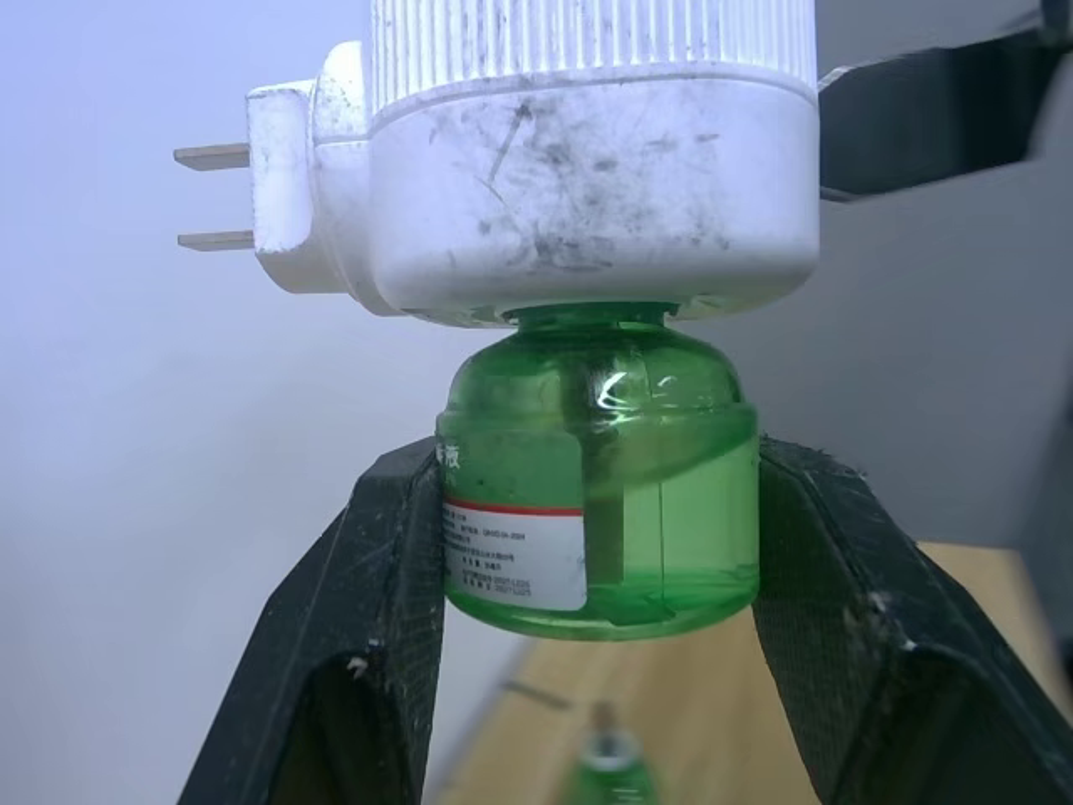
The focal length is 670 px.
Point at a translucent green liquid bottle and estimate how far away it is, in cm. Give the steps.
Location: (597, 431)
Edge pixels: (445, 472), (756, 472)
Size in pixels = 756 - 445 = 311 px
Physical size ≈ 3.6 cm
Distance = focal length * physical size / size in pixels = 670 * 3.6 / 311 = 7.8 cm
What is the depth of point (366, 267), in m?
0.083
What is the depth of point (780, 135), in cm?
6.3
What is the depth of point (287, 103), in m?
0.083
